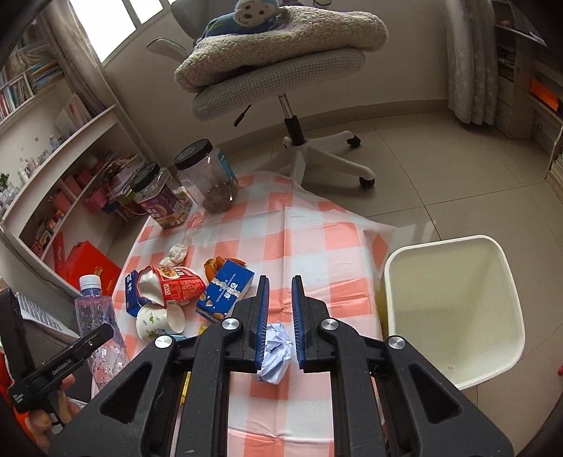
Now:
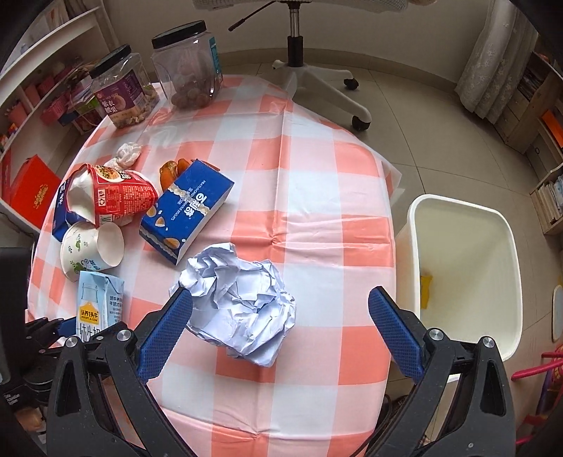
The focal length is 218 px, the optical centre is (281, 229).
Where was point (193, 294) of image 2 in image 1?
hidden
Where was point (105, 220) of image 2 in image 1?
[171, 303]
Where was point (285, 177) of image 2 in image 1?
[289, 262]
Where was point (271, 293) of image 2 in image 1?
[277, 340]
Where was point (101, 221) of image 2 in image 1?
[168, 304]
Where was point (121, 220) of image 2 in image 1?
[182, 302]
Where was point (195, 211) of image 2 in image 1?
[231, 295]
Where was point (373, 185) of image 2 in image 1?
[355, 254]
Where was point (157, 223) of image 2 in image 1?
[207, 304]
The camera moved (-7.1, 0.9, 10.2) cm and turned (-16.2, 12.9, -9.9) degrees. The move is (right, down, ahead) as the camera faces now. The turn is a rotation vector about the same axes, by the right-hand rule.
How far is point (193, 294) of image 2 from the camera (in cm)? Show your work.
Match in image 1: hidden, so can't triangulate
Depth ~ 11.5 cm
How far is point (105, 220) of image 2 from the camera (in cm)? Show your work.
Match in image 1: (171, 303)
Lens distortion: too large to triangulate
Depth ~ 17.8 cm
